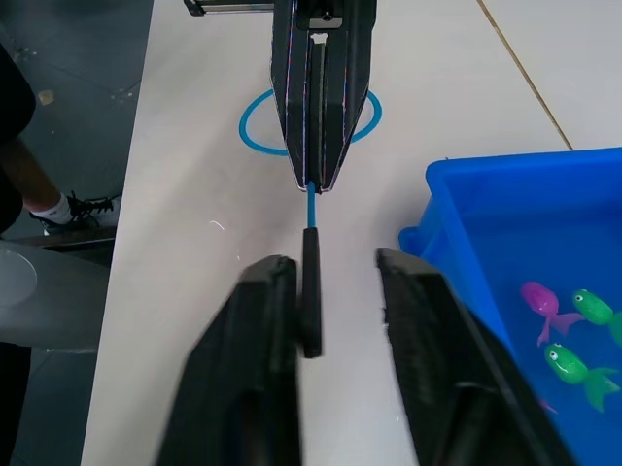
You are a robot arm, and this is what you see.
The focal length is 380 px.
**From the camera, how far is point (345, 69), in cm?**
~12 centimeters

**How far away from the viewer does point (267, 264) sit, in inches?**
~3 inches

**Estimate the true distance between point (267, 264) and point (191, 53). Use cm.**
~37 centimeters

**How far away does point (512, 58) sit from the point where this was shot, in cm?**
~40 centimeters

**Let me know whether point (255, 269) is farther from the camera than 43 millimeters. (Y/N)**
Y

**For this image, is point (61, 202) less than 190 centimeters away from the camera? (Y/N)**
Y

